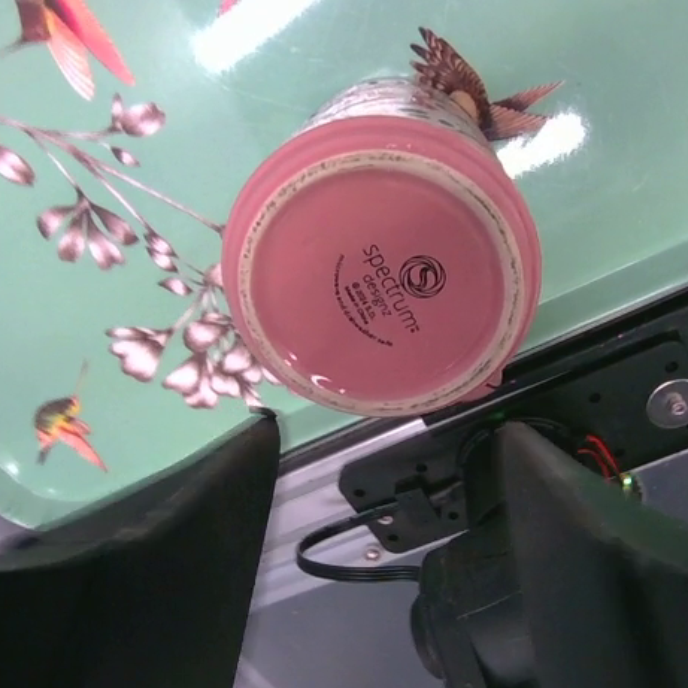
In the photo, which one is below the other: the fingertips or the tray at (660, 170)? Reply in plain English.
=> In the photo, the fingertips are below the tray at (660, 170).
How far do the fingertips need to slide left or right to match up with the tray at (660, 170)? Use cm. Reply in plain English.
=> Relative to the jaws, the side-to-side position of the tray at (660, 170) is 11.0 centimetres to the right.
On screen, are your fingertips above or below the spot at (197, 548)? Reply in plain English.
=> The fingertips appear above the spot at (197, 548) in the 2D image.
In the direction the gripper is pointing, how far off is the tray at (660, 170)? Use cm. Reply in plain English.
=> Depth-wise, along the approach, the tray at (660, 170) lies in front of the fingers by 14.0 centimetres.
